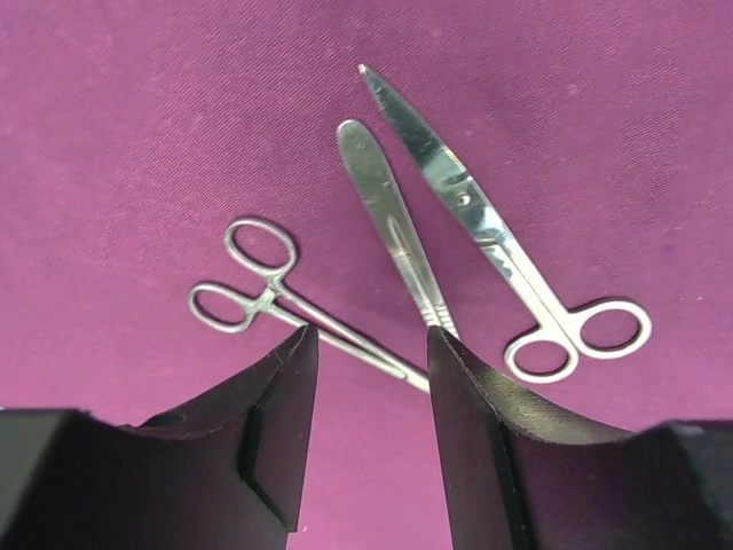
Which sits in front relative to the camera, the spot at pixel 458,24 or the spot at pixel 325,201? The spot at pixel 458,24
Is the spot at pixel 261,335 nearer the camera than the spot at pixel 514,422 is? No
I need to know which of the flat handle located at 389,224 and the spot at pixel 276,484 is farther from the camera. The flat handle located at 389,224
Tell me which of the spot at pixel 430,155 and the spot at pixel 284,274 is more distant from the lens. The spot at pixel 284,274
